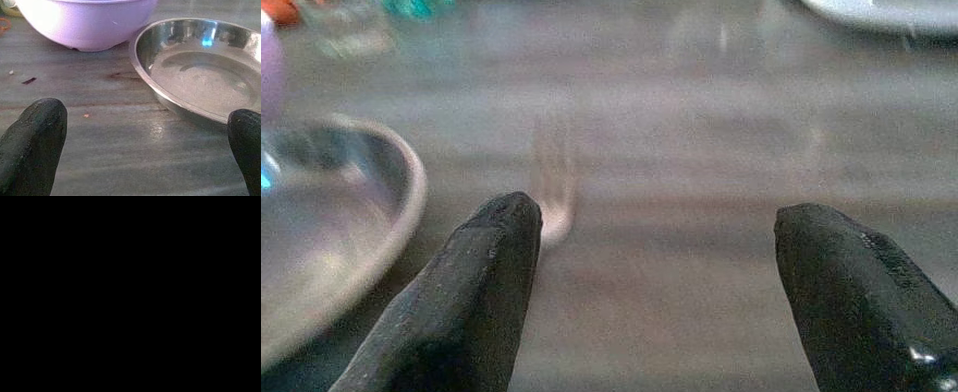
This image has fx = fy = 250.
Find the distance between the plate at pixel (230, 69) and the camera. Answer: About 22.7 cm
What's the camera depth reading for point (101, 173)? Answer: About 13.9 cm
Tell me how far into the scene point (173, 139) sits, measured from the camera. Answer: About 16.2 cm
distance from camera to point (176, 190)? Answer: About 13.5 cm
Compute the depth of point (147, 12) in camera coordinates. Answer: About 20.1 cm
